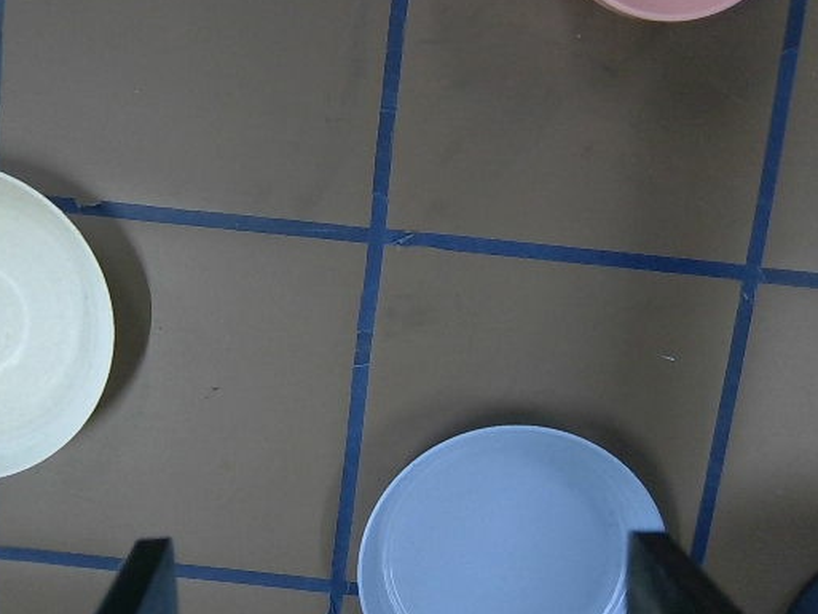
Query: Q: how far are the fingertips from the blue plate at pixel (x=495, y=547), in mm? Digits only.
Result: 366
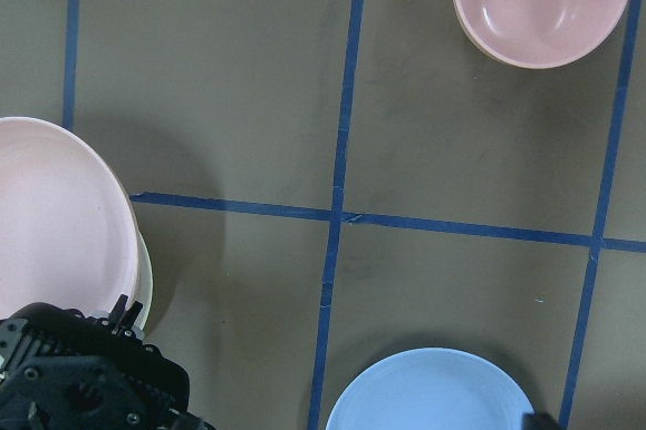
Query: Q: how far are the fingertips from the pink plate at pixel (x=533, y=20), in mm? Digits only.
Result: 405
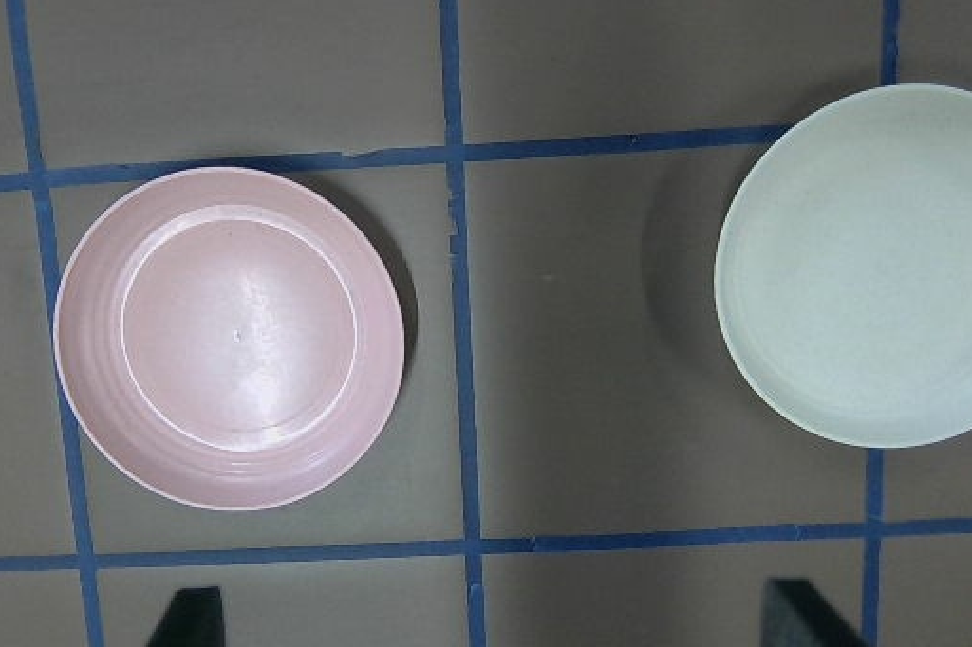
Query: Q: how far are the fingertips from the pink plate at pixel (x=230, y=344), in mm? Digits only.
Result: 389
